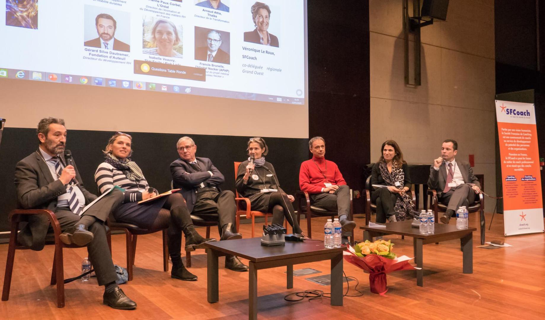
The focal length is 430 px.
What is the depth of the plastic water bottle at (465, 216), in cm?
336.3
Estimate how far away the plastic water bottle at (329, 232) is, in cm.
230.9
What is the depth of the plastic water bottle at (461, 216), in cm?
323.1
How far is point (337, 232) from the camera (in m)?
2.406
